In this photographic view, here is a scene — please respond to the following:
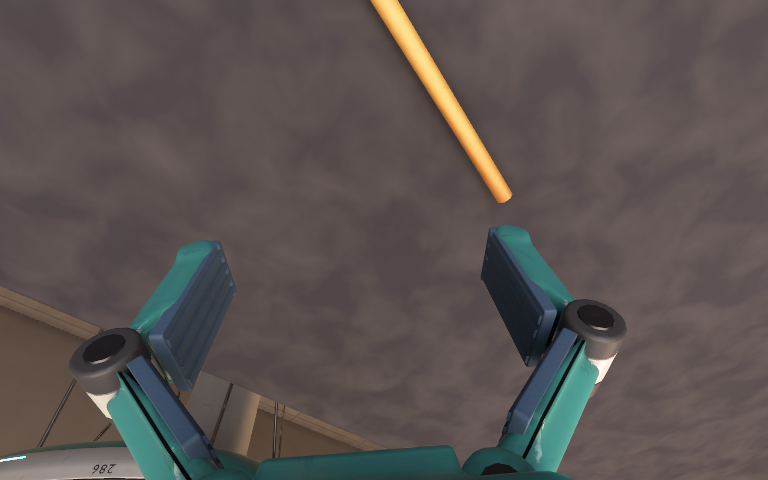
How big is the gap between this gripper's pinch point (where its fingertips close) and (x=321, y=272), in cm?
15.6

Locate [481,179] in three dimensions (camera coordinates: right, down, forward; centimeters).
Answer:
(6.8, -4.2, 25.0)

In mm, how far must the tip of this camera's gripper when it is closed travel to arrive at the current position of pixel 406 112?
123

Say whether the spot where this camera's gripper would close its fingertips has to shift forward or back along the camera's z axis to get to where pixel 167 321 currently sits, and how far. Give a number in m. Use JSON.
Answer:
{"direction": "back", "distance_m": 0.042}

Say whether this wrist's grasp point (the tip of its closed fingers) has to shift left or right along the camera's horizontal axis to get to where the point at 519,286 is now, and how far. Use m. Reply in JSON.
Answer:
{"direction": "right", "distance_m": 0.050}

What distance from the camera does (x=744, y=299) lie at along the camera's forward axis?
0.339 metres

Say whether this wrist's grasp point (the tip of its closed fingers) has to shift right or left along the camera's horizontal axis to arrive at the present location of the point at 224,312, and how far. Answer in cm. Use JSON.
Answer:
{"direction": "left", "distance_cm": 4.7}

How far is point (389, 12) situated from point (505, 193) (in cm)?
13.2

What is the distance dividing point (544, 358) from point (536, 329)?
0.018m

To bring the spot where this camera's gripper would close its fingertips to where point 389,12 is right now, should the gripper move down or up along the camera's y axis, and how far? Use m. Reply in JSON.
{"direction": "up", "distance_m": 0.123}

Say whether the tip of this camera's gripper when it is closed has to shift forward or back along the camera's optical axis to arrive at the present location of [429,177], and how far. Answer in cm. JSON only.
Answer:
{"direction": "forward", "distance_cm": 11.0}

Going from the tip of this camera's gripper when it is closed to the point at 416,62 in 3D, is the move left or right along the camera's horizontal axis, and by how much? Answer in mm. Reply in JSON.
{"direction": "right", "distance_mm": 27}

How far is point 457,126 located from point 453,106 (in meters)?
0.012

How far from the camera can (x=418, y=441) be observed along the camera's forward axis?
0.444m

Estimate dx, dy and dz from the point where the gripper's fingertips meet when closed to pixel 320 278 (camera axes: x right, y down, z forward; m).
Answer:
(-0.042, 0.024, 0.153)

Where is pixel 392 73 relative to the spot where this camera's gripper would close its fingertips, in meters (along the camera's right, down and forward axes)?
(0.014, -0.104, 0.072)

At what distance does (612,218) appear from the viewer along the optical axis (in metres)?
0.276

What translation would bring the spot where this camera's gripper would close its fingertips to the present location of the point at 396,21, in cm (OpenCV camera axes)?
(1.6, -12.0, 4.8)

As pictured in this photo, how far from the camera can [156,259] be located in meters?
0.268

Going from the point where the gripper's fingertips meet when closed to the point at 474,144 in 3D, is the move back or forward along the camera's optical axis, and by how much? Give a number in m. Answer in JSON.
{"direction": "forward", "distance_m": 0.088}
